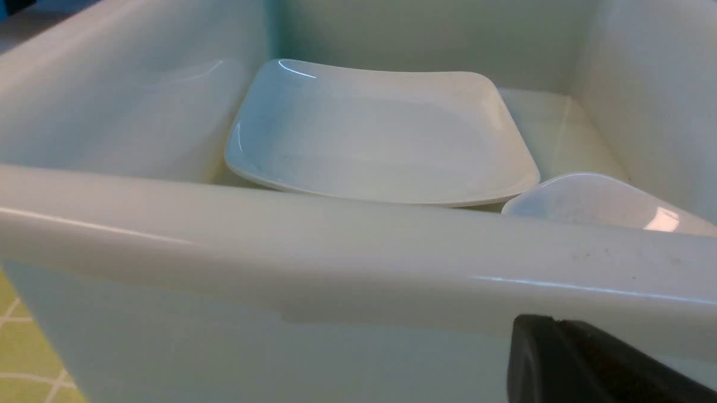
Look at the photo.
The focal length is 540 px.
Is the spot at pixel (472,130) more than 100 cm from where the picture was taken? No
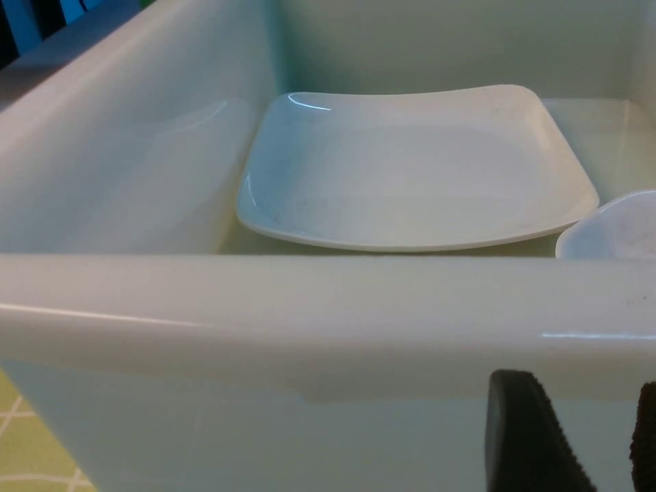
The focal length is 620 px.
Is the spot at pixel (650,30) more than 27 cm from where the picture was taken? Yes
